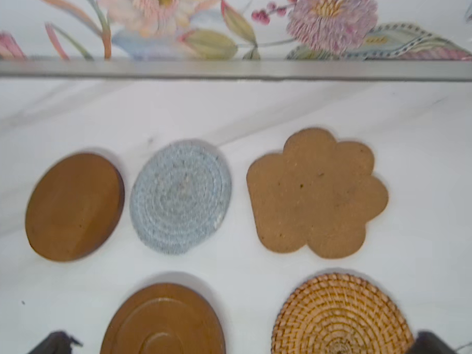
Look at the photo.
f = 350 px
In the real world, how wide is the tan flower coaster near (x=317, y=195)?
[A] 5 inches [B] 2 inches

[A] 5 inches

